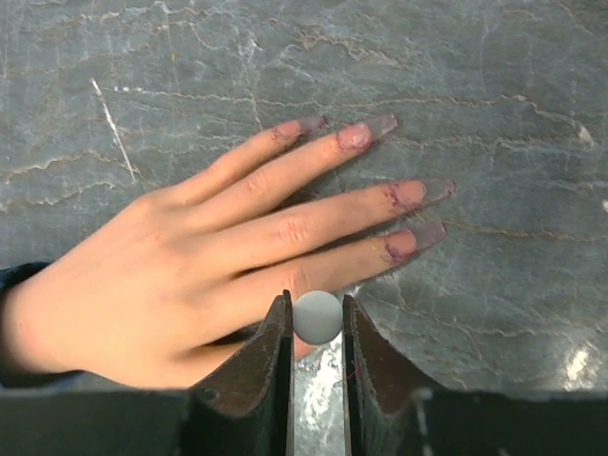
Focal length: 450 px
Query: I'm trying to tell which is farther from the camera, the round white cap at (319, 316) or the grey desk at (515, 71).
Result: the grey desk
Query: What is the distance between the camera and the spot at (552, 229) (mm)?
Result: 152 mm
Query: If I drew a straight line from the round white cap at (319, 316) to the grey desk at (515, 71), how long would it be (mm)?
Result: 114 mm
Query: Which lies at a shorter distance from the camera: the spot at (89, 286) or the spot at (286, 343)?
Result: the spot at (286, 343)
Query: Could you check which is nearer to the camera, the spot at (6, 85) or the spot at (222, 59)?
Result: the spot at (222, 59)
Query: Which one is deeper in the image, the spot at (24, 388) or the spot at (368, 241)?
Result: the spot at (24, 388)
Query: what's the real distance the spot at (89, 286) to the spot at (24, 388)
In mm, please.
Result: 62 mm
